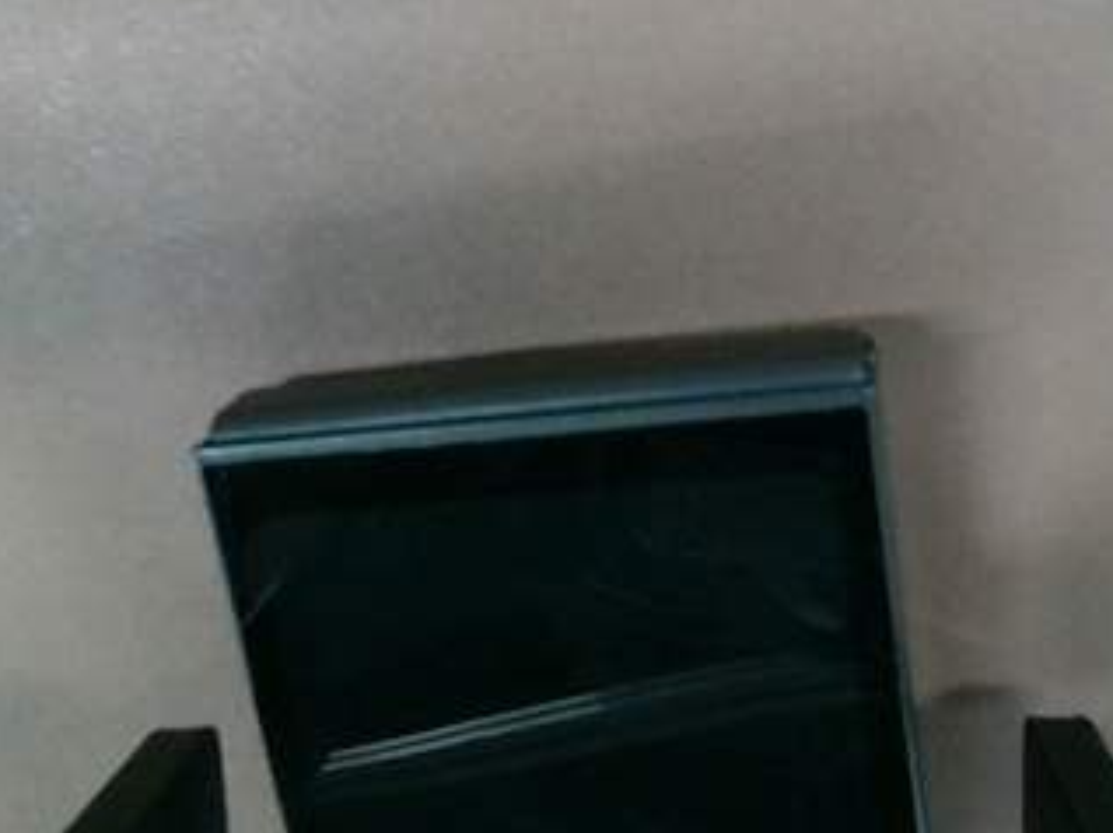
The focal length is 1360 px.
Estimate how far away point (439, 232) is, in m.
0.15
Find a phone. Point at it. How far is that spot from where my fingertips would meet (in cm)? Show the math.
Where the fingertips would meet: pixel (626, 747), depth ≈ 16.4 cm
Phone: pixel (561, 600), depth ≈ 13.3 cm
Ahead = object depth - fingertip depth = 13.3 - 16.4 = -3.1 cm
Right of the fingertips ≈ -0.4 cm
Down from the fingertips ≈ -2.6 cm
Straight-line distance = √(ahead² + right² + down²) = √((-3.1)² + (-0.4)² + (-2.6)²) = 4.1 cm
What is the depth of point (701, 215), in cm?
14.4
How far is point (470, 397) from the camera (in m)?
0.13
